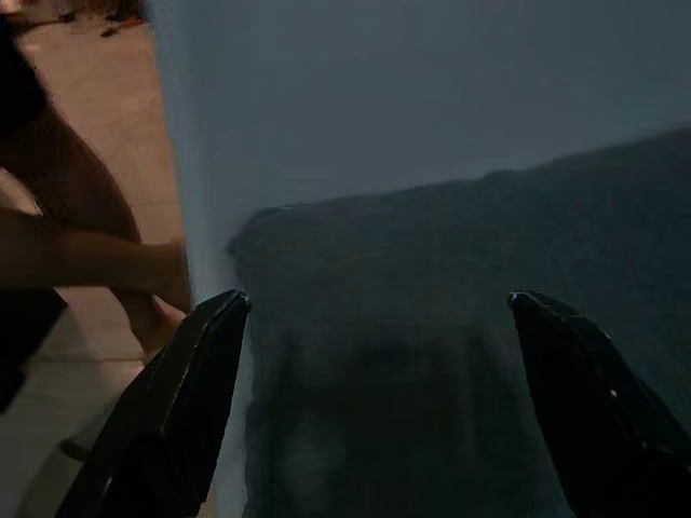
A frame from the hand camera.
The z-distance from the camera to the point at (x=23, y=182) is 21.9 in.
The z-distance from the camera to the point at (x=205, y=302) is 3.9 in.
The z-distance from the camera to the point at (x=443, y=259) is 9.4 in.
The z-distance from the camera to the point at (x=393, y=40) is 10.7 in.
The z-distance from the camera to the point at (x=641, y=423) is 2.7 in.
